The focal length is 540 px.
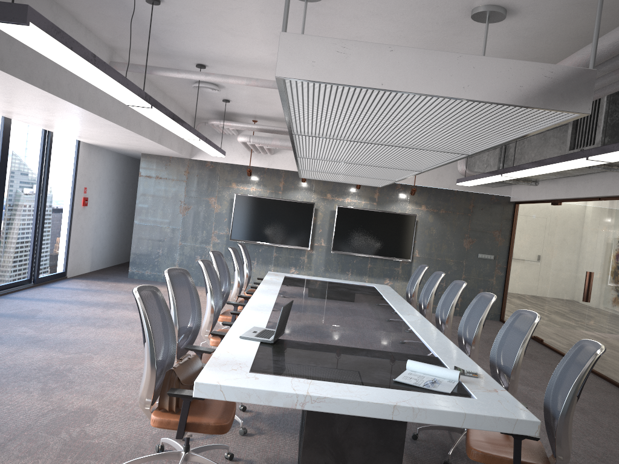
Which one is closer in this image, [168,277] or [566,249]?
[168,277]

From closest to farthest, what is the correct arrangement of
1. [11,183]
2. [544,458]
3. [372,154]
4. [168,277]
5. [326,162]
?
[544,458] → [168,277] → [372,154] → [326,162] → [11,183]

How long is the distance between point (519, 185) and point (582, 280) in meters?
2.98

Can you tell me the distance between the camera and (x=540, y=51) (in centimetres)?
464

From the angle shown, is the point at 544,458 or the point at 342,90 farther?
the point at 544,458

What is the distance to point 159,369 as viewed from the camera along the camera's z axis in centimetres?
318

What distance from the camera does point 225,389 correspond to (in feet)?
9.53

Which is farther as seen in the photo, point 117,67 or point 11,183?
point 11,183

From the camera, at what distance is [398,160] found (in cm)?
498

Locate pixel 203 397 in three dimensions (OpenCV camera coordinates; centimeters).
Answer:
(-58, 90, 291)

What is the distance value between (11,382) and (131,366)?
43.1 inches

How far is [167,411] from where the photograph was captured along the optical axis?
319 cm

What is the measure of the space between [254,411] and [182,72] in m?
3.85

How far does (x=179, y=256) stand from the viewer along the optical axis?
35.6 ft

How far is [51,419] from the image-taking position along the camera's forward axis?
155 inches

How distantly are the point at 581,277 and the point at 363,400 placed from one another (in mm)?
6298

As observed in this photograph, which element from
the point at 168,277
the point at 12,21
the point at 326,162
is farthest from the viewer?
the point at 326,162

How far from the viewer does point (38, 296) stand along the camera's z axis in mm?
8089

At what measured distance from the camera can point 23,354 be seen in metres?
5.35

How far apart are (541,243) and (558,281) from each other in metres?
0.99

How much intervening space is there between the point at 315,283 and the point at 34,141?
499 cm

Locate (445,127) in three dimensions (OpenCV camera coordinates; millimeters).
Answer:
(786, -605, 3093)

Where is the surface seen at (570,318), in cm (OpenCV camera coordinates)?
(398, 131, 815)
